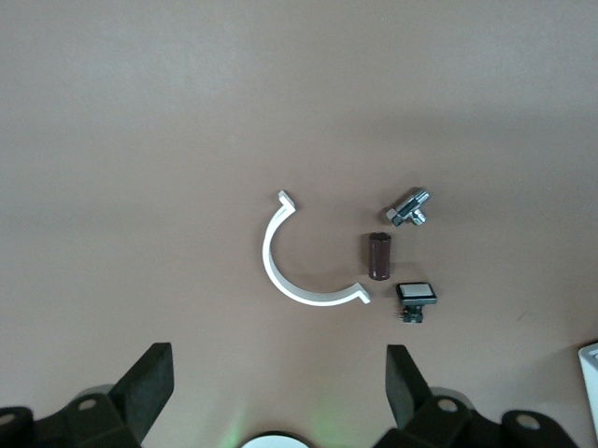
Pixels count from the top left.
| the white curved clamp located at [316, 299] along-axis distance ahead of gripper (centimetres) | 35.4 |
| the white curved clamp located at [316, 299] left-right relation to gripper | right |
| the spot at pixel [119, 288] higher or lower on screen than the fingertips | higher |
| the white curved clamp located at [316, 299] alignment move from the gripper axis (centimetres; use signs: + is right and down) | (3.0, 7.2) |
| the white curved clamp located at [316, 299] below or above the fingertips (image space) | above |
